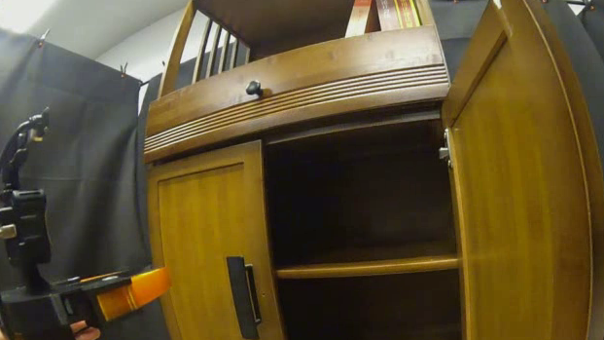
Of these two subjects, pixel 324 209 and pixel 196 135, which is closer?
pixel 196 135

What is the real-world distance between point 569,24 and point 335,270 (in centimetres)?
112.6

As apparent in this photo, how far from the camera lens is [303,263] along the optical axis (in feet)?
1.492

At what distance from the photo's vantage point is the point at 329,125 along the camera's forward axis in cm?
43.1

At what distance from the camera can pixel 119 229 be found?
1034 mm

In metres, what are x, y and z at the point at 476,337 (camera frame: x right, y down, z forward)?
(0.187, 0.211, 0.258)

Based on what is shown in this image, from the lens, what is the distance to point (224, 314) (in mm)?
405

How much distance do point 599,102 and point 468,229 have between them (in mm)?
766

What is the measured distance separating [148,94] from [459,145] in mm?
1389

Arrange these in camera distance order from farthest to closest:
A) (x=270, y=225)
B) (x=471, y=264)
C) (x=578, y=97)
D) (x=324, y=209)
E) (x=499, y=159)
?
(x=324, y=209)
(x=270, y=225)
(x=471, y=264)
(x=499, y=159)
(x=578, y=97)

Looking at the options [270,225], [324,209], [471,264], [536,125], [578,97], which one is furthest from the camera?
[324,209]

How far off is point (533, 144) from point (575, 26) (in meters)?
1.068

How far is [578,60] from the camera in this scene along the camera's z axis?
0.609 meters

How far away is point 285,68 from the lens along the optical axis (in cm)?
45.9

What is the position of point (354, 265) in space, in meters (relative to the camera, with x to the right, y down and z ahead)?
(0.070, 0.150, 0.407)

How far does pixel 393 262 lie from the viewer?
0.398 meters

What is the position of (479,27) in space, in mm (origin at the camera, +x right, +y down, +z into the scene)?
(111, -117, 168)

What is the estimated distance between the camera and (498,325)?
0.611 feet

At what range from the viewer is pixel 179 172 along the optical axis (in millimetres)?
463

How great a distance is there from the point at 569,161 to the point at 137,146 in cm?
142.1

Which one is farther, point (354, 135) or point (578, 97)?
point (354, 135)

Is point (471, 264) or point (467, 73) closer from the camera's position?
point (467, 73)

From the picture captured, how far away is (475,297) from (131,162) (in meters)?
1.320
